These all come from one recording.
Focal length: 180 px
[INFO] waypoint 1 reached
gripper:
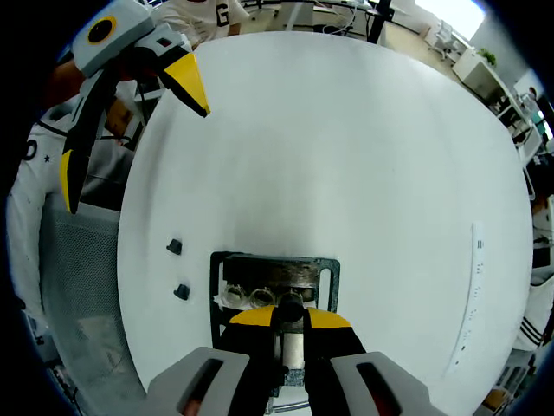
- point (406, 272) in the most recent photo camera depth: 185 millimetres
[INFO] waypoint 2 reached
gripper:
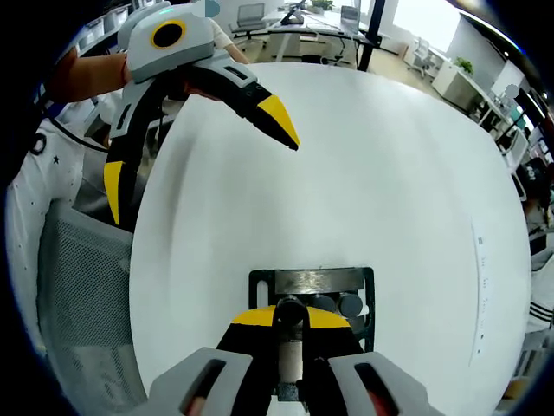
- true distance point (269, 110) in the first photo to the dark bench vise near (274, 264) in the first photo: 204 millimetres
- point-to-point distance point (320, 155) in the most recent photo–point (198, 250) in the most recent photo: 207 millimetres
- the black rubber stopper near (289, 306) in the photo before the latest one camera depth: 117 millimetres
